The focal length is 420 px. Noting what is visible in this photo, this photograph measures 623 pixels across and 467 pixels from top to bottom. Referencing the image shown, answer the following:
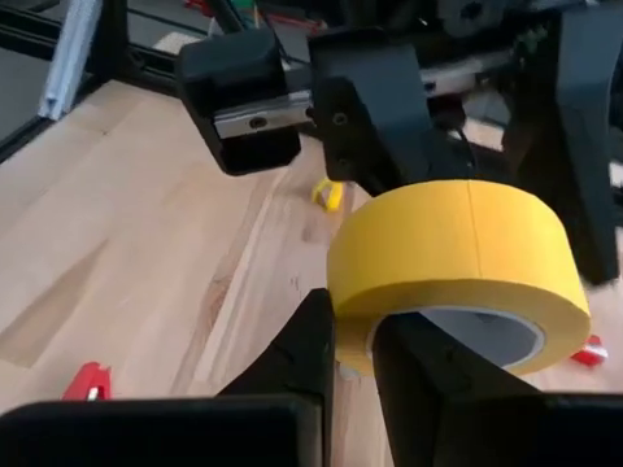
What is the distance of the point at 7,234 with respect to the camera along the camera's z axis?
326mm

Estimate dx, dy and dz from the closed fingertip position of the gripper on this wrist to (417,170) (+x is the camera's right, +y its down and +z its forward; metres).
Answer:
(0.018, -0.037, 0.012)

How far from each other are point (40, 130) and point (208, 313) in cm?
27.6

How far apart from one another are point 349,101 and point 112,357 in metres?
0.24

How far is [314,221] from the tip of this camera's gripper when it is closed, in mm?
306

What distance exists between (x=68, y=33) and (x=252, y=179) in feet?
0.81

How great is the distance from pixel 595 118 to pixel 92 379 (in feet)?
0.89

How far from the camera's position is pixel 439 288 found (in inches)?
3.21

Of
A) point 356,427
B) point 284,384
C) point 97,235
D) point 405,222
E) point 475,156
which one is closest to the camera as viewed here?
point 284,384

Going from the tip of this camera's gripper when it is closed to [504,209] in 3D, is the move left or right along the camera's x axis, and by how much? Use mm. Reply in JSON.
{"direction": "right", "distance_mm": 28}

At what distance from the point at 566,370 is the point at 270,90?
13.81 inches

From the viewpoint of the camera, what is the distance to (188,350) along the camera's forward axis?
0.29 meters

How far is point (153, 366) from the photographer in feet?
0.91

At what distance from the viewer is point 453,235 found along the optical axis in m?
0.08

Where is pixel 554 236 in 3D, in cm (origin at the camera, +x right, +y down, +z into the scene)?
(5.3, 0.1, 9.0)

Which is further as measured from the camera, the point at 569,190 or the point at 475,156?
the point at 475,156

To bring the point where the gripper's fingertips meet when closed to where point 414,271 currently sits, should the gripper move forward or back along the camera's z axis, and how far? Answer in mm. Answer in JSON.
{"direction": "back", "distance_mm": 28}

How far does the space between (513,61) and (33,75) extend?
1.743 ft

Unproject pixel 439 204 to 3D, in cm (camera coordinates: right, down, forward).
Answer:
(2.7, -0.6, 8.7)

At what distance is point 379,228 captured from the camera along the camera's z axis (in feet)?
0.30

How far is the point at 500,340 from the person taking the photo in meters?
0.11

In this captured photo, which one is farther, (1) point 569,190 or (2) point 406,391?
(1) point 569,190

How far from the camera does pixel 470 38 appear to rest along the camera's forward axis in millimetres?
139

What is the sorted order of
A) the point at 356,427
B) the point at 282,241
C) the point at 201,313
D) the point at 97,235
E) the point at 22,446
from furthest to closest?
the point at 282,241 > the point at 97,235 > the point at 201,313 > the point at 356,427 > the point at 22,446

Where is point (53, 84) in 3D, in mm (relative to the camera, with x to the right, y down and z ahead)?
(-270, -156, 442)

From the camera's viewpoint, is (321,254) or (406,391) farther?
(321,254)

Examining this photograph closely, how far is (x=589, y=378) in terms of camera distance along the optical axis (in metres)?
0.35
